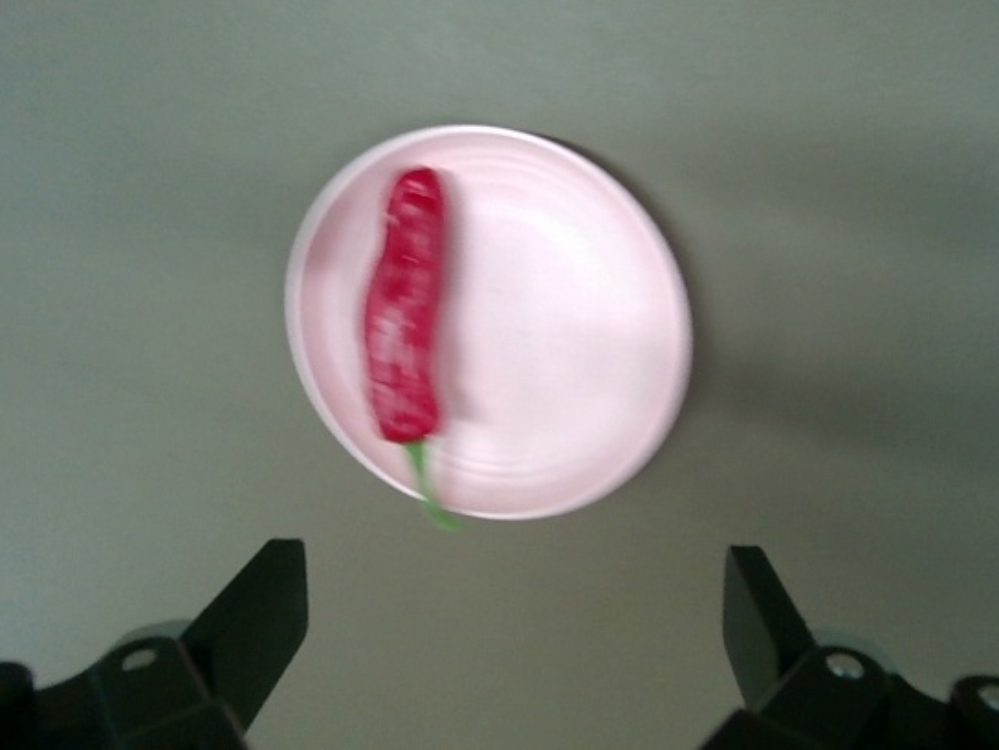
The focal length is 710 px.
Operator: Please report the distance between the fingertips and the chili.
Robot: About 18.9 cm straight-line.
Operator: What's the vertical misalignment between the gripper heading and the pink plate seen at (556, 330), seen in the wrist cam?
Robot: Roughly 3.9 cm up.
Operator: Would the pink plate remain out ahead of the end effector after it moves 15 cm forward?
Robot: Yes.
